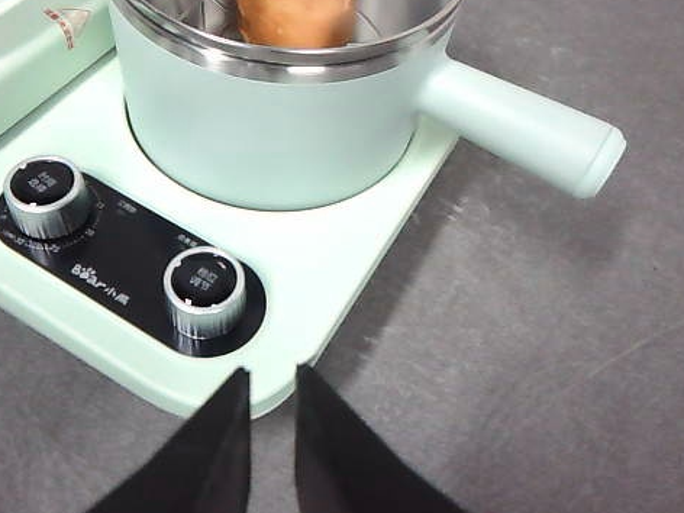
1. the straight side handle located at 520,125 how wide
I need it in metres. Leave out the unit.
0.028
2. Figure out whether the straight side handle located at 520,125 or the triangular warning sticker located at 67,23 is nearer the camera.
straight side handle
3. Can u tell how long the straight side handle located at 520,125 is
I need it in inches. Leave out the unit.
3.2
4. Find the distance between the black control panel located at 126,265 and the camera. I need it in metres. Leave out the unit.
0.282
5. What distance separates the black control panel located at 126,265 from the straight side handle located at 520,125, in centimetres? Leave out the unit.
17.4
